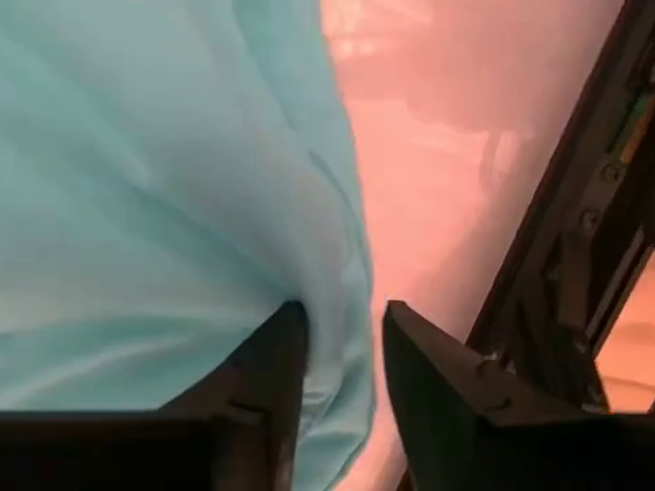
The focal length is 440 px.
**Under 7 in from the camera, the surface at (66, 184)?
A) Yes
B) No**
A

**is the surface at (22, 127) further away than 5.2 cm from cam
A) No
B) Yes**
B

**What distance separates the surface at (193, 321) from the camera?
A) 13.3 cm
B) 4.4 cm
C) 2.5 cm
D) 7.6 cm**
A

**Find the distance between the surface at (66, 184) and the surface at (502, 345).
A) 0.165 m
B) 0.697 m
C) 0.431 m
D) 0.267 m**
A

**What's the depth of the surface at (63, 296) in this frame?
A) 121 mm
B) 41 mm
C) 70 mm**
A

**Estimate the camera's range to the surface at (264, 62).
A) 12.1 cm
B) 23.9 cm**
A

